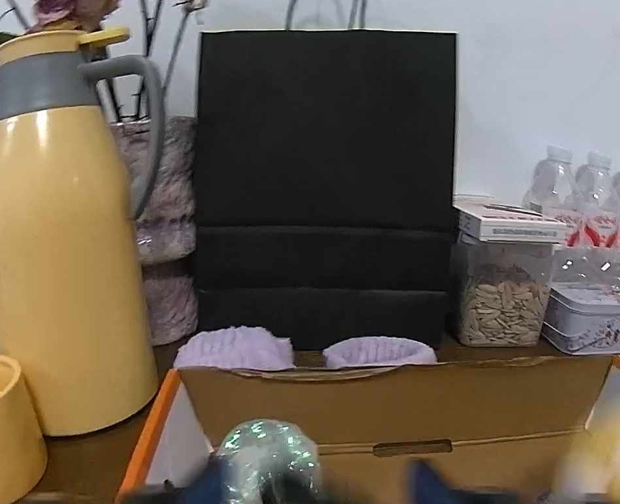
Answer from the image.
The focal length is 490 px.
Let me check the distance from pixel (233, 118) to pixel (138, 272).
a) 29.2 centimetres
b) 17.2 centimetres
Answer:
b)
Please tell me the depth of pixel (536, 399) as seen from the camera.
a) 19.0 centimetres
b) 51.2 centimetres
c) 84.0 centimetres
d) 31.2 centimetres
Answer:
d)
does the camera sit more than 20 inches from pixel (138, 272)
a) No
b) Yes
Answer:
a)
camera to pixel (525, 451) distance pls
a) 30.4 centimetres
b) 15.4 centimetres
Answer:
a)
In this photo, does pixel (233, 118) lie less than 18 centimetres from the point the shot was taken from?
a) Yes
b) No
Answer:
b)
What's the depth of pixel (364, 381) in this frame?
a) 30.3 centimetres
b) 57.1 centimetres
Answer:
a)
